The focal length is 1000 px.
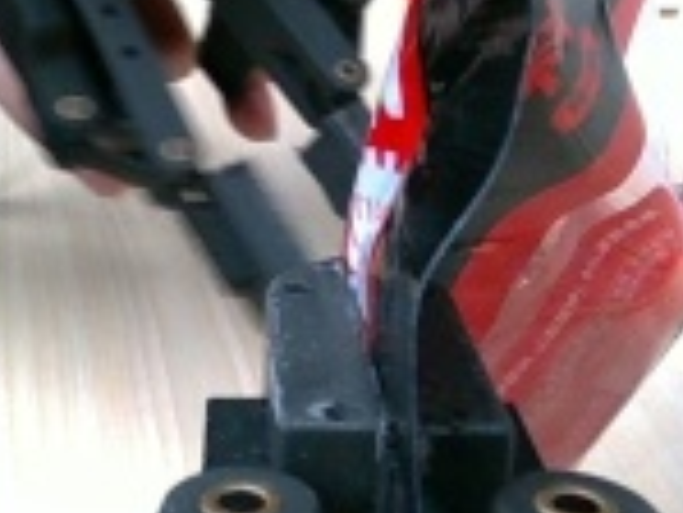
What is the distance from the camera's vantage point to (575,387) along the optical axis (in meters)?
0.137

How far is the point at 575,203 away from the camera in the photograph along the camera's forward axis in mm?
100

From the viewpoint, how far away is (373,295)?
95 mm

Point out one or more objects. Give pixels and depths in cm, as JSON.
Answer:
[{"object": "red-and-black snack packet", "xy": [529, 208], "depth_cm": 9.6}]

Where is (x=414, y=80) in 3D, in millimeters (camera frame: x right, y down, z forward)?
(6, -16, 93)

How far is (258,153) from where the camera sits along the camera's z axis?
0.363 metres

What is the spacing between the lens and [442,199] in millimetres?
93

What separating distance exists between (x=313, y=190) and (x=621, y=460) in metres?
0.146

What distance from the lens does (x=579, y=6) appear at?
90 mm

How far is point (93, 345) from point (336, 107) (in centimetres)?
11.7

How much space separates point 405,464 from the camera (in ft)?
0.255

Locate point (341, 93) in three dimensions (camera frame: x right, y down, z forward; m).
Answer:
(-0.001, -0.039, 0.238)

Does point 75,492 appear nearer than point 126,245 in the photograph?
Yes

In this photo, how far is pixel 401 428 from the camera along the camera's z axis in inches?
3.14

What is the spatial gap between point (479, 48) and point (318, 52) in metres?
0.151

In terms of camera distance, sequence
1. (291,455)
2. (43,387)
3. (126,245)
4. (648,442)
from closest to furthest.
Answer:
(291,455) → (648,442) → (43,387) → (126,245)

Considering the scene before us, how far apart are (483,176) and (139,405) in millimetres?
209

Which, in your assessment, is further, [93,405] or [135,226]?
[135,226]
